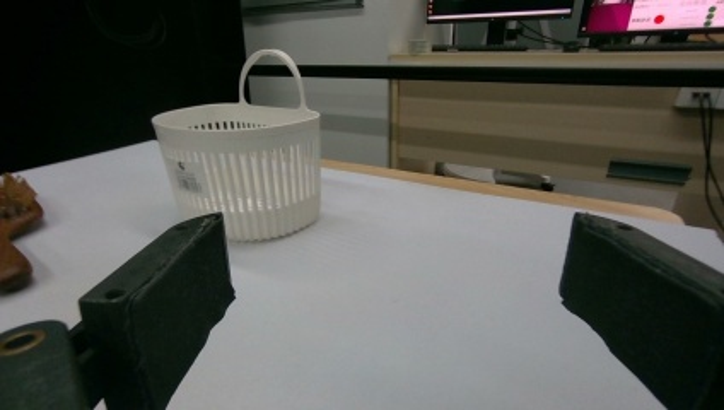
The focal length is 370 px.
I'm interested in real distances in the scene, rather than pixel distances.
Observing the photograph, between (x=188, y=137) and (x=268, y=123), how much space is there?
11.5cm

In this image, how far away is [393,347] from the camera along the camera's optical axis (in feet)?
0.691

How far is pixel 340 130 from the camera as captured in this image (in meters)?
1.674

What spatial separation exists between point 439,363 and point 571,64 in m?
1.294

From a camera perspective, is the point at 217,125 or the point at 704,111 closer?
the point at 217,125

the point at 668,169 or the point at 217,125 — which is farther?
the point at 668,169

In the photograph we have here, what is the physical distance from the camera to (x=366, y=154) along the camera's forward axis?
1.658 meters

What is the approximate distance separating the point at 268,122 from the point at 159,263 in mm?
343

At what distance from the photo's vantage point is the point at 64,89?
95.3 centimetres

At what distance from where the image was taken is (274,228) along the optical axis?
327mm

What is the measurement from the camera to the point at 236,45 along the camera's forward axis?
1526mm

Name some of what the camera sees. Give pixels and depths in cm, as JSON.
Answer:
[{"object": "basket", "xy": [243, 175], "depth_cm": 30.0}]

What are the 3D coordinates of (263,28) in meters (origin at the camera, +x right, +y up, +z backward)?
(-0.437, 0.792, -1.659)

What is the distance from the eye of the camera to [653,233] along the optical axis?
32.7cm

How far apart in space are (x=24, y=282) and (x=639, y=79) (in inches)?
46.08

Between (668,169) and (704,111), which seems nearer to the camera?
(704,111)

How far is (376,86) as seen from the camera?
4.974ft

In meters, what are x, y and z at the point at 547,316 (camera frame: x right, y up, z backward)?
(0.117, -0.071, -0.232)
